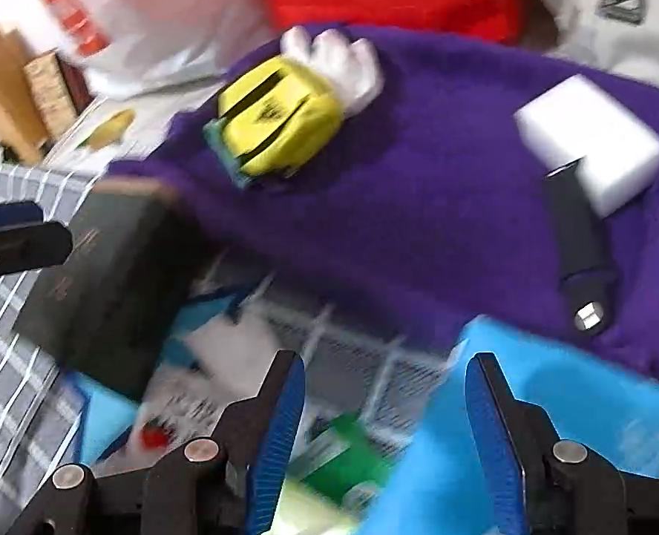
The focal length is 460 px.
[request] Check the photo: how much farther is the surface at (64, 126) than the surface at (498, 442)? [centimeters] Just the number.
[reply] 71.9
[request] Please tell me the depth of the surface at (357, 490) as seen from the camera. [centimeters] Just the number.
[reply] 19.1
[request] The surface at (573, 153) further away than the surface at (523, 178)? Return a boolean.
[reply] false
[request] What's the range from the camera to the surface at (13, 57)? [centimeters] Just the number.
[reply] 71.7
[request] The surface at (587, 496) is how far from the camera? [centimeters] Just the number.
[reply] 6.0
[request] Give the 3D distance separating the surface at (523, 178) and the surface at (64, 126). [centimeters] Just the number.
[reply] 90.2
